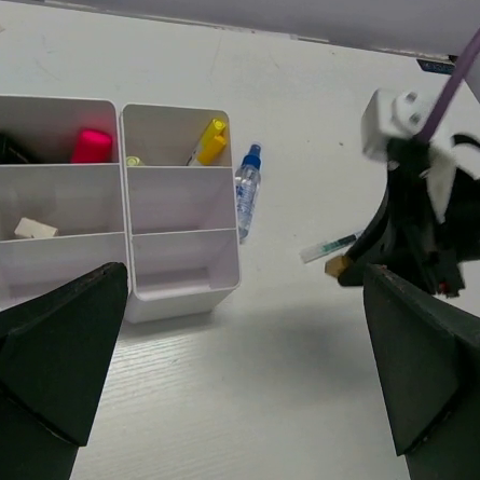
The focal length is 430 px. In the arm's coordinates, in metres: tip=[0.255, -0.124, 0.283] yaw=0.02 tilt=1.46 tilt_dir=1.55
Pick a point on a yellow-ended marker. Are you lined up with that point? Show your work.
Yellow-ended marker: at (209, 140)
Where the gripper would land, going straight down: (131, 401)
Error right in the picture ≈ 0.019 m
Error up in the picture ≈ 0.208 m
Picture right, in the arm's axes = (cos(yaw), sin(yaw)) = (cos(0.02), sin(0.02)) = (1.000, 0.020)
Picture up, in the arm's axes = (-sin(yaw), cos(yaw)) = (-0.020, 1.000)
Move = error right * picture right + error up * picture up = 0.019 * (1.000, 0.020) + 0.208 * (-0.020, 1.000) = (0.015, 0.208) m
Target = tip + move = (0.255, -0.124) + (0.015, 0.208) = (0.270, 0.084) m
Length of the move = sqrt(0.015^2 + 0.208^2) = 0.209 m
Lined up (within 0.02 m)? 0.209 >= 0.02, so no
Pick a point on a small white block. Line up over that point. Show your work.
Small white block: at (35, 228)
Where the gripper would land, going straight down: (131, 401)
Error right in the picture ≈ -0.106 m
Error up in the picture ≈ 0.116 m
Picture right, in the arm's axes = (cos(yaw), sin(yaw)) = (cos(0.02), sin(0.02)) = (1.000, 0.020)
Picture up, in the arm's axes = (-sin(yaw), cos(yaw)) = (-0.020, 1.000)
Move = error right * picture right + error up * picture up = -0.106 * (1.000, 0.020) + 0.116 * (-0.020, 1.000) = (-0.108, 0.114) m
Target = tip + move = (0.255, -0.124) + (-0.108, 0.114) = (0.147, -0.010) m
Length of the move = sqrt((-0.108)^2 + 0.114^2) = 0.157 m
Lined up already (within 0.02 m)? 0.157 >= 0.02, so no
